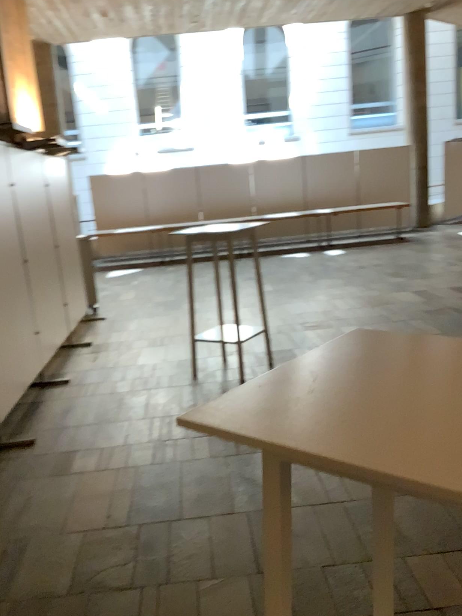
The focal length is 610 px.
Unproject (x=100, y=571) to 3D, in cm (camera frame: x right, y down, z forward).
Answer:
(-54, 108, 247)

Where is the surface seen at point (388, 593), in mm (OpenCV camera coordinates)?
(440, 799, 1702)

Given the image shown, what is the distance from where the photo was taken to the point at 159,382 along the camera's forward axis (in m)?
4.73

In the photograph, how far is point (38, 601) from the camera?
232 centimetres

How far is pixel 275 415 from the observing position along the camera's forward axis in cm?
93

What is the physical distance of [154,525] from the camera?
2.77 m

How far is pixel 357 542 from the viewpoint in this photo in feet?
8.45

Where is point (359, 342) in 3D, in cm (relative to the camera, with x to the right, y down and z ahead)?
(27, 7, 126)

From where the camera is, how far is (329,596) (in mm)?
2224

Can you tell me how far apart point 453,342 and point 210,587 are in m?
1.57

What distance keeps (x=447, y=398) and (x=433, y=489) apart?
25 cm

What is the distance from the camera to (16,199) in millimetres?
4915

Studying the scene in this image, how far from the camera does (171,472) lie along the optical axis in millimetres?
3269

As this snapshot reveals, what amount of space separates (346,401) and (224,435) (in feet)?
0.65

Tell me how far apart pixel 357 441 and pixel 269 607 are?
1.39ft

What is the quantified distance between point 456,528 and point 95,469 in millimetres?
1896

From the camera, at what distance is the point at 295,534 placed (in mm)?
2593
